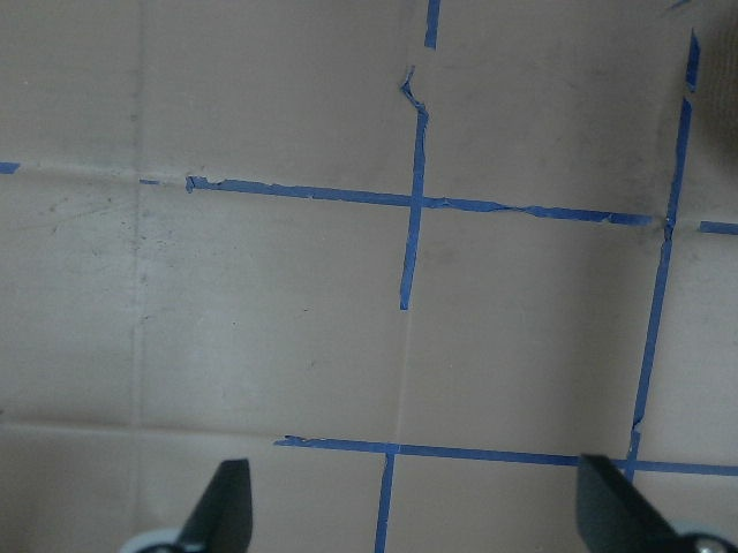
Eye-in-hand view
Query: I'd like to know the distance between the spot at (x=356, y=177) and the spot at (x=552, y=227). In metres, please. No need to be exact.
Result: 0.19 m
Query: distance from camera to the spot at (x=59, y=176)? In metres, please. No need to be exact.
Result: 0.48 m
Query: What distance is the spot at (x=356, y=177) from the camera at? In metres, please. No need to be exact.
Result: 0.48 m
